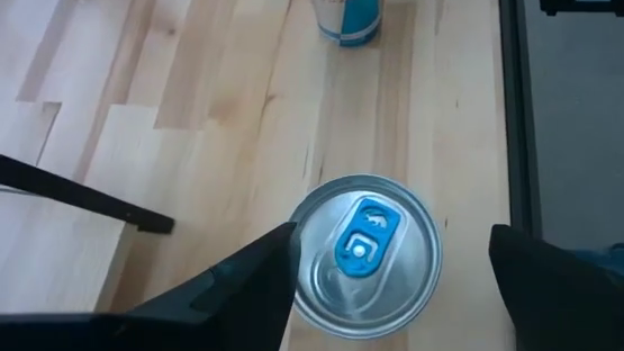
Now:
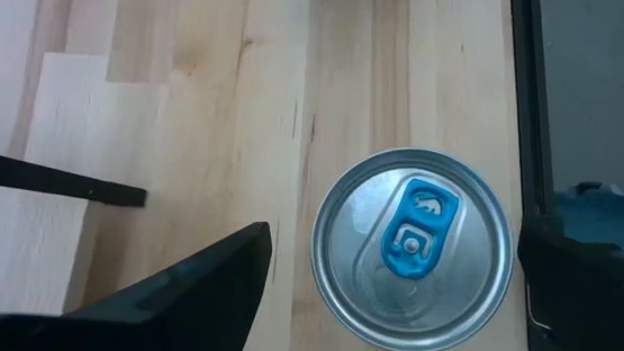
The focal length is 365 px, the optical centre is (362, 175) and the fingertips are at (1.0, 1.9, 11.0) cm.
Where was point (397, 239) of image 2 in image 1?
[348, 245]
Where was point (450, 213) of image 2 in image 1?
[392, 226]
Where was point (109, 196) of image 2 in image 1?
[143, 221]
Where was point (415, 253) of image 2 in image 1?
[361, 257]
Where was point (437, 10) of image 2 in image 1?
[436, 71]
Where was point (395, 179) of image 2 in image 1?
[352, 198]
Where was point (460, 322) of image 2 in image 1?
[398, 316]
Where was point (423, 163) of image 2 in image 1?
[376, 187]
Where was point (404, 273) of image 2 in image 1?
[351, 273]
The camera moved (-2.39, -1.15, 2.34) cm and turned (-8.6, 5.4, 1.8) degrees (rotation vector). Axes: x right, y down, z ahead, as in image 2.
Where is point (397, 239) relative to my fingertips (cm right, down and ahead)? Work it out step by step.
Match in image 1: (348, 245)
Lens distortion: small
Without the rotation = (348, 245) rotated by (8.6, -5.4, -1.8) degrees = (315, 191)
Shift in x = 315 - 397 = -82 px
Pixels from centre = 315 - 362 = -47 px
Depth = (focal length · move right - pixels from centre · move ahead) / shift = (365 · (-2.39) - (-47) · 2.34) / (-82) = (-872.35 - (-109.98)) / (-82) = -762.37 / (-82) = 9.3 cm
Right of the camera = (x - centre x) · depth / focal length = (397 - 362) · 9.3 / 365 = 0.9 cm
Down from the camera = (y - centre y) · depth / focal length = (239 - 175) · 9.3 / 365 = 1.6 cm
From the fingertips = (right, down, depth) - fingertips = (0.9, 1.6, 9.3) - (1.0, 1.9, 11.0) = (-0.1, -0.3, -1.7) cm
If I closed now, would that point be between the fingertips? yes
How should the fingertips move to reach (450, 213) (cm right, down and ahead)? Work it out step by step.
Match in image 1: (392, 226)
Lens distortion: small
Without the rotation = (392, 226) rotated by (8.6, -5.4, -1.8) degrees = (358, 170)
Shift in x = 358 - 450 = -92 px
Pixels from centre = 358 - 362 = -4 px
Depth = (focal length · move right - pixels from centre · move ahead) / shift = (365 · (-2.39) - (-4) · 2.34) / (-92) = (-872.35 - (-9.36)) / (-92) = -862.99 / (-92) = 9.4 cm
Right of the camera = (x - centre x) · depth / focal length = (450 - 362) · 9.4 / 365 = 2.3 cm
Down from the camera = (y - centre y) · depth / focal length = (213 - 175) · 9.4 / 365 = 1.0 cm
From the fingertips = (right, down, depth) - fingertips = (2.3, 1.0, 9.4) - (1.0, 1.9, 11.0) = (1.3, -0.9, -1.6) cm
If I closed now, would that point be between the fingertips? maybe
